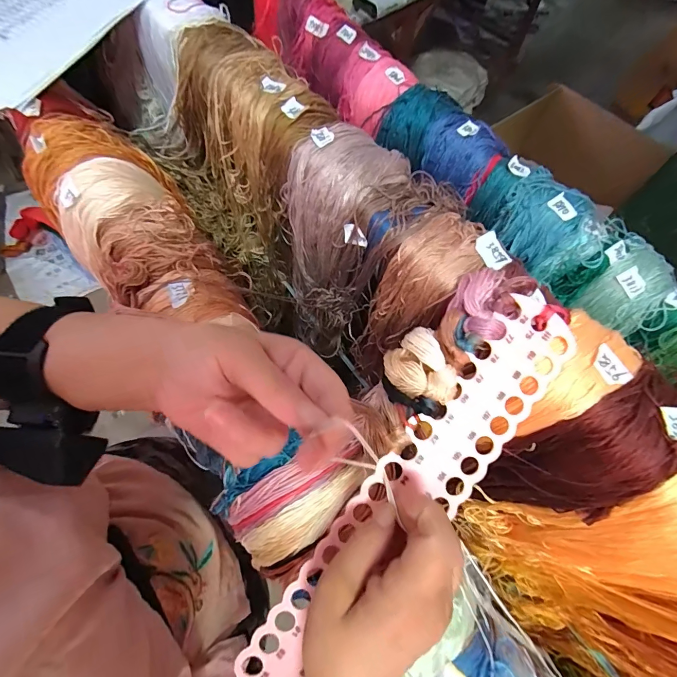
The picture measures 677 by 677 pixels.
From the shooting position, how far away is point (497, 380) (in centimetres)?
22.5

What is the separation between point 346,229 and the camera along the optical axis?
30.4 cm

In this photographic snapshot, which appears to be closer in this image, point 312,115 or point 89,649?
point 89,649

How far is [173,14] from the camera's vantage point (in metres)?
0.383

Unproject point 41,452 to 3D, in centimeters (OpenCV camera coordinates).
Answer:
(-16.8, 6.5, 20.3)

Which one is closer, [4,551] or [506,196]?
[4,551]

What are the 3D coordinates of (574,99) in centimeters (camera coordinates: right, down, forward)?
(71.3, -72.4, 108.3)

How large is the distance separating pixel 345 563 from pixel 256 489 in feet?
0.269

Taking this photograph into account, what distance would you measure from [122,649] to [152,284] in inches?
9.52

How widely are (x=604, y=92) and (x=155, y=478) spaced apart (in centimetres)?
287.2

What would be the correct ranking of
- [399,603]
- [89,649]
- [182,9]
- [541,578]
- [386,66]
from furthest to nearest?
[386,66] → [182,9] → [541,578] → [89,649] → [399,603]

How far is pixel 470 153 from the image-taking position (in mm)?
402

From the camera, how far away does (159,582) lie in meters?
0.308

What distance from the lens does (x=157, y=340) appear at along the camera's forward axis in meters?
0.195

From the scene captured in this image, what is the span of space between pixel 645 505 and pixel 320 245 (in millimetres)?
300

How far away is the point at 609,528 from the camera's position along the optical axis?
0.783 ft

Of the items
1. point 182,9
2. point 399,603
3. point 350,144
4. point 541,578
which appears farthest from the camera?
point 182,9

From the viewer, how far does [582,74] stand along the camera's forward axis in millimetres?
2101

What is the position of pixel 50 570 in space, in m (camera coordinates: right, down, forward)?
(-0.146, 0.117, 0.181)

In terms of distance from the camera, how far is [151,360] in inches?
7.61

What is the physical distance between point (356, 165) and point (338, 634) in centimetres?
30.1

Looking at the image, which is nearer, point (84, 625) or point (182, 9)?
point (84, 625)

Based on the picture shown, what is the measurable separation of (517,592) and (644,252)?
373 mm
